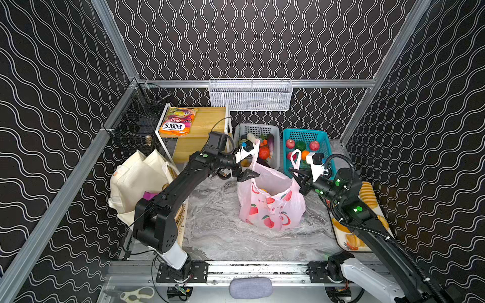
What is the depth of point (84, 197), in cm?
64.8
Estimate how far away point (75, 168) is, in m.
0.601
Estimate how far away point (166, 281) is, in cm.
73.9
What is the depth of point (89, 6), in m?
0.680
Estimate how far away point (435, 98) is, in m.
0.652
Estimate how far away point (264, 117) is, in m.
1.149
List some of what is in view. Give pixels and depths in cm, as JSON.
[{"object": "grey foam pad", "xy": [248, 287], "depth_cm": 70.2}, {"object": "white handled scissors", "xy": [135, 295], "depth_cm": 70.5}, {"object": "orange Fox's candy bag", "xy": [177, 121], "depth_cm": 79.5}, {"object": "aluminium linear rail", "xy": [220, 273], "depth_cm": 77.0}]
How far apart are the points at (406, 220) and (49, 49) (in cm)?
133.8
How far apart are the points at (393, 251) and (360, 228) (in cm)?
8.0
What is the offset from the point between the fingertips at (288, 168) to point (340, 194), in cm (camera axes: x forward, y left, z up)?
-15.1, -11.3, -6.6
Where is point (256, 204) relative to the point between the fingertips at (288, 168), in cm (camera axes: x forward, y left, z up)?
8.8, 11.4, -15.4
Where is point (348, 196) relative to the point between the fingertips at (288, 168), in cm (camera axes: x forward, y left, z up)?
-15.9, -13.3, -7.2
